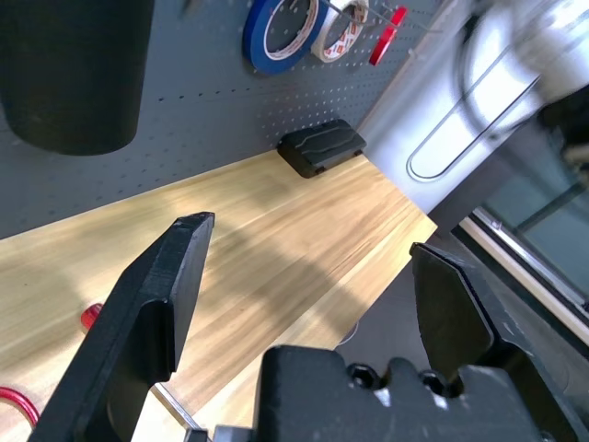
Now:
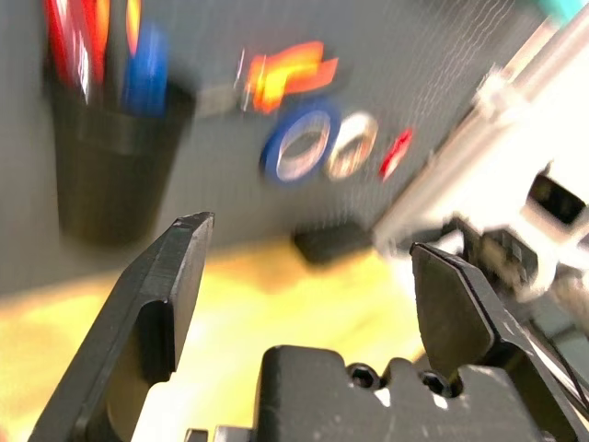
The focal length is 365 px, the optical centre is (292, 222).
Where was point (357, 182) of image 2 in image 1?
[345, 70]
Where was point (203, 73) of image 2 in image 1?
out of view
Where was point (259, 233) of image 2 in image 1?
[247, 134]
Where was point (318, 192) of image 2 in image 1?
[307, 82]
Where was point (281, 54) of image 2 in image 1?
out of view
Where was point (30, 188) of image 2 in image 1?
out of view
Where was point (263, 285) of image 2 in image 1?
[260, 191]
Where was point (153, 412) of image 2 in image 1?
hidden
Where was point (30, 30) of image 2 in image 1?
out of view
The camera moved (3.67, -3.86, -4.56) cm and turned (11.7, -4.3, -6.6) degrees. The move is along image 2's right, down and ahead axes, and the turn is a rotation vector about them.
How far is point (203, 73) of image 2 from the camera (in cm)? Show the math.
In image 1: out of view, so can't triangulate
Depth ~ 30.3 cm
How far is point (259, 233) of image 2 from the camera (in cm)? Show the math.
In image 1: (247, 134)
Lens distortion: small
With the camera's turn undone = (247, 134) rotated by (-11.7, 4.3, 6.6) degrees = (281, 207)
Disparity in y = 207 - 233 = -26 px
Pixels from centre = 207 - 222 = -15 px
Depth = (focal length * move down - pixels from centre * move ahead) / disparity = (365 * (-3.86) - (-15) * (-4.56)) / (-26) = (-1408.9 - 68.4) / (-26) = -1477.3 / (-26) = 56.8 cm
